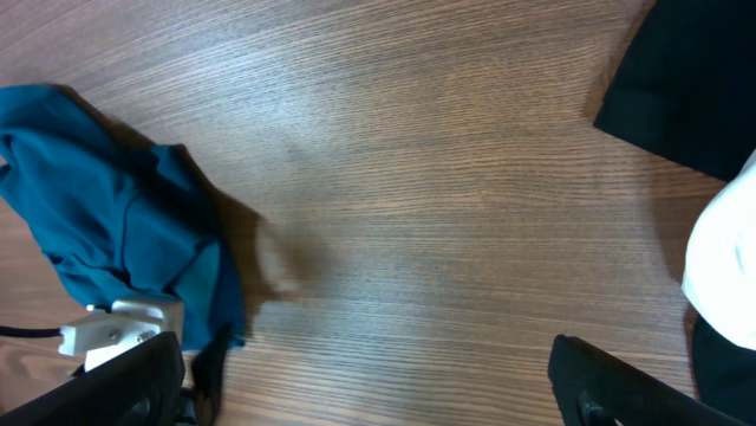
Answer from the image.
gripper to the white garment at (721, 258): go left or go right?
right
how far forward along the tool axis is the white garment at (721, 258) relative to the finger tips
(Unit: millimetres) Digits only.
109
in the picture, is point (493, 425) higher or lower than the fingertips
lower
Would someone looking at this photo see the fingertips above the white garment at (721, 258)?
no
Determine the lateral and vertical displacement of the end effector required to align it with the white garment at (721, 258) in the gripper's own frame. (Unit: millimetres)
right by 191; down by 39
